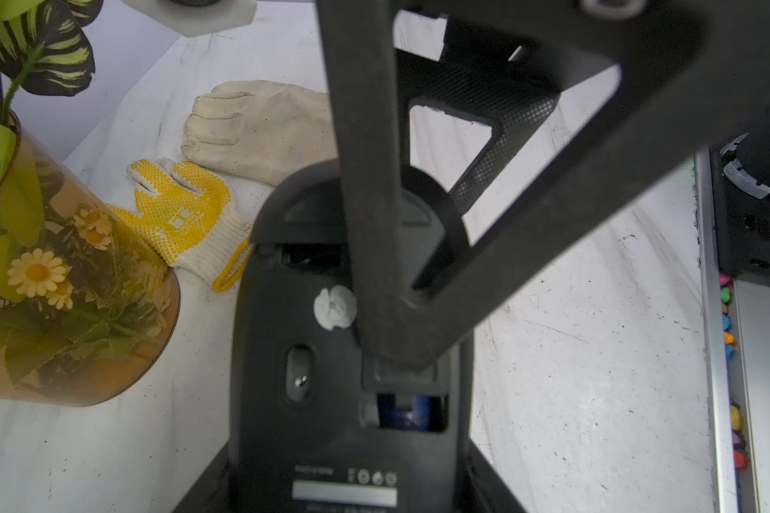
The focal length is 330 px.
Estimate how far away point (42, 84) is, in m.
0.190
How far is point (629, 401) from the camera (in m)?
0.221
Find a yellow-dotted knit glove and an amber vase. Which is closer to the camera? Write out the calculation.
Yellow-dotted knit glove: pixel (188, 221), depth ~ 35.3 cm
Amber vase: pixel (25, 341), depth ~ 20.2 cm
Comparison: 20.2 < 35.3
Closer to the camera: amber vase
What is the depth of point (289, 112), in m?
0.388
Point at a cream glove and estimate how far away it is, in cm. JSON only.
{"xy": [260, 126], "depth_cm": 38.7}
